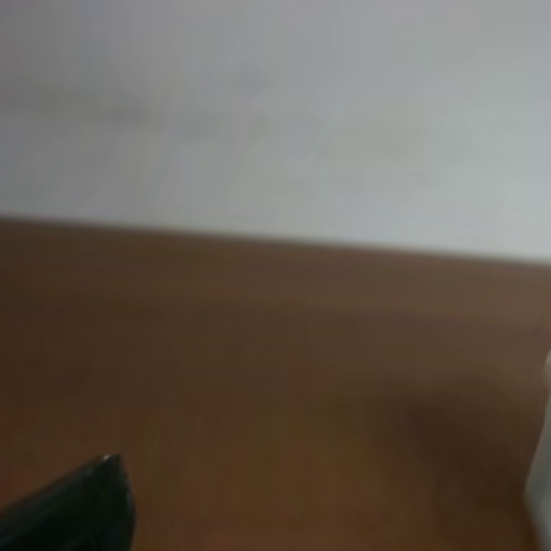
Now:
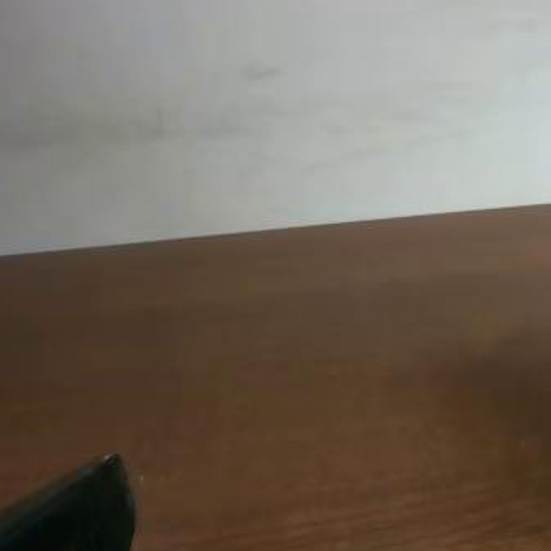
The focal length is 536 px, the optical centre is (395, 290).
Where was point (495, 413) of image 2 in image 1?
[428, 457]
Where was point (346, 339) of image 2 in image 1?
[293, 361]
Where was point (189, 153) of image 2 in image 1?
[167, 148]
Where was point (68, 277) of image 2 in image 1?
[14, 248]
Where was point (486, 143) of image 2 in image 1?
[458, 194]
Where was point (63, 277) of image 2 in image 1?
[8, 247]
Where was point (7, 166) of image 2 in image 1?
out of view
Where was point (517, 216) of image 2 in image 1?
[475, 267]
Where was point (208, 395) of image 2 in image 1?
[144, 396]
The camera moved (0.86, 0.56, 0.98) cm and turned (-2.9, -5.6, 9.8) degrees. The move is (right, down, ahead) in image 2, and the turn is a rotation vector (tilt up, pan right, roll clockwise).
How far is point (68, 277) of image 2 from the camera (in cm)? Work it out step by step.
Match in image 1: (14, 248)
Lens distortion: too large to triangulate
Estimated depth ≈ 54.4 cm
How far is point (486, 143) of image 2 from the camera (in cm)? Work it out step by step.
Match in image 1: (458, 194)
Lens distortion: small
With the camera's turn undone = (458, 194) rotated by (2.9, 5.6, -9.8) degrees = (492, 150)
Disparity in y = 150 - 143 = 7 px, too small to triangulate
Estimated depth ≈ 60.6 cm
